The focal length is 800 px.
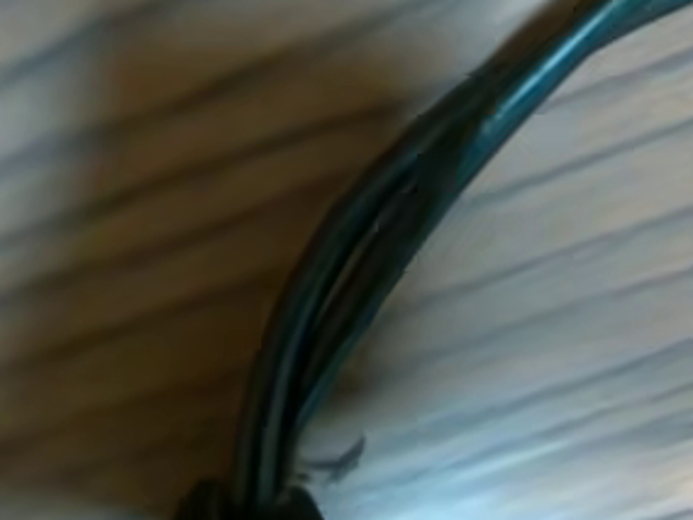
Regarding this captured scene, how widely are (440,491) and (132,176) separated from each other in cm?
5.3

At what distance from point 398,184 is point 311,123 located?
12mm

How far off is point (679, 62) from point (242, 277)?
5.3 cm

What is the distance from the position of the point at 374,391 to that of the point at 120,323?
0.031 metres

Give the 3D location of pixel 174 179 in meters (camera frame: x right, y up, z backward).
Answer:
(-0.019, 0.009, -0.086)

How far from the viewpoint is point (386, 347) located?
94 mm

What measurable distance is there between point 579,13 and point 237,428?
0.059 m

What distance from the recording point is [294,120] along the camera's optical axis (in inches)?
3.39

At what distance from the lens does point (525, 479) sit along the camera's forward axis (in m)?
0.100

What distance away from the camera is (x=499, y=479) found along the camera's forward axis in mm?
100

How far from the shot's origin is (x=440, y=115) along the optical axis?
0.087 meters

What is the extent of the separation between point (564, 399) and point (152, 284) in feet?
0.167

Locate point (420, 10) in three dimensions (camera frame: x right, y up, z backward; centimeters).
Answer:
(0.8, 2.6, -8.5)

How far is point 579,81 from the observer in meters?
0.089

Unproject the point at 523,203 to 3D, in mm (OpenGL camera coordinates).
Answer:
(20, 6, -91)

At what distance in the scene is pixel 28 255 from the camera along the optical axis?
8.7 centimetres

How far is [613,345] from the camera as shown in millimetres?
97

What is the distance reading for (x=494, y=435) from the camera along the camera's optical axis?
98 millimetres
